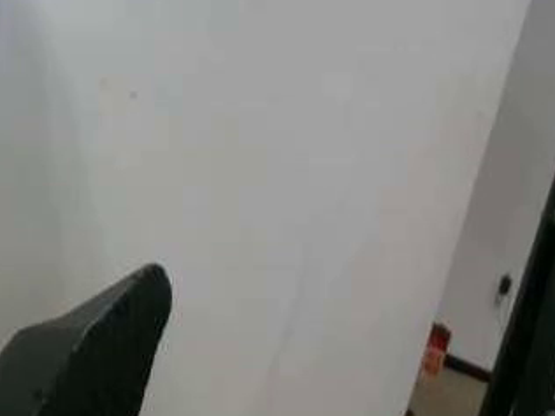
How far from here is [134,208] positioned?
414mm

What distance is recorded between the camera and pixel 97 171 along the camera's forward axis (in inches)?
16.05

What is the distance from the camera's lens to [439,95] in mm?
445

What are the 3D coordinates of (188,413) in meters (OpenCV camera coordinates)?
(-0.066, 0.117, 0.435)

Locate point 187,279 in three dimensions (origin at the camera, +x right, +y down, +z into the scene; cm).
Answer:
(-6.4, 4.0, 42.5)

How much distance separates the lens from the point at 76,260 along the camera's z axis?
411mm

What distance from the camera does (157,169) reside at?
1.358 ft

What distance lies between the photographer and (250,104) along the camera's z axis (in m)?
0.42

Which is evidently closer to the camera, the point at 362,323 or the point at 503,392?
the point at 362,323

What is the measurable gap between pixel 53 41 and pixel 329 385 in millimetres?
269

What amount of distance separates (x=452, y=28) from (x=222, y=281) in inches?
9.01

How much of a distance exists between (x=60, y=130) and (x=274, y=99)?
14.5 cm

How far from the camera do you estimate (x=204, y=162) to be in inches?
16.51

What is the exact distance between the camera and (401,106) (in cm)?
44.0

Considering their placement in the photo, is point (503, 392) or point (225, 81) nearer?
point (225, 81)

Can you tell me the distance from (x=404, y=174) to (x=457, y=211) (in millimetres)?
54

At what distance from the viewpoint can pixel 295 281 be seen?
1.442ft

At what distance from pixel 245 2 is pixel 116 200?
0.14 metres

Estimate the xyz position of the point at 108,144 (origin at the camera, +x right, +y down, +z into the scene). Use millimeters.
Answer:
(-113, -31, 407)

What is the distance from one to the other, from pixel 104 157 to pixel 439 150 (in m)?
0.25

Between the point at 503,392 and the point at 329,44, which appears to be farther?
the point at 503,392
